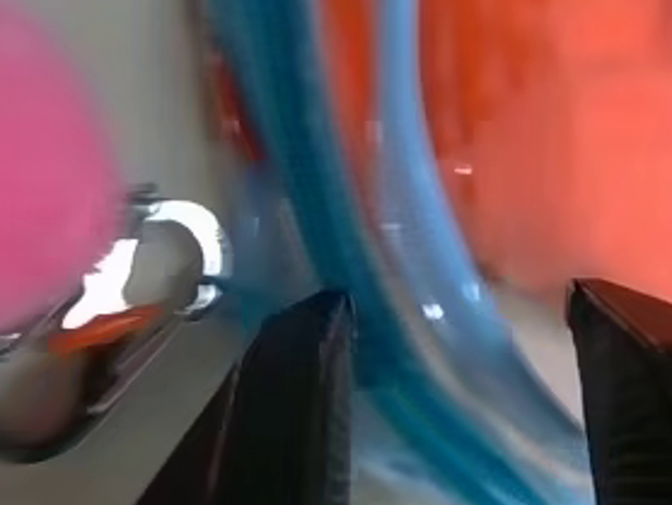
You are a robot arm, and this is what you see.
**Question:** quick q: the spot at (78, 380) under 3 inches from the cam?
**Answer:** No.

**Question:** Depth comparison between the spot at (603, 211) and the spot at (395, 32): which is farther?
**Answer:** The spot at (603, 211) is further.

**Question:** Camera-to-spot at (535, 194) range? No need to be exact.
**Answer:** About 5 inches from the camera.

